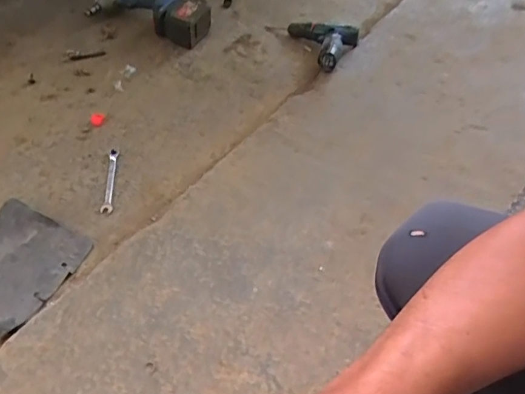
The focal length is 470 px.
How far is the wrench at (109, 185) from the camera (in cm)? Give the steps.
Opposite edges: (116, 150), (105, 212)
True size across the view ≈ 11.7 cm
Size in pixels = √((116 − 105)² + (212 − 150)²) = 63 px
Distance from the camera = focal length × true size / size in pixels = 470 × 11.7 / 63 = 87.3 cm
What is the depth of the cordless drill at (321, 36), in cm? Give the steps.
Opposite edges: (286, 30), (359, 30)
True size across the view ≈ 18.0 cm
Size in pixels = 359 − 286 = 73 px
Distance from the camera = focal length × true size / size in pixels = 470 × 18.0 / 73 = 115.9 cm
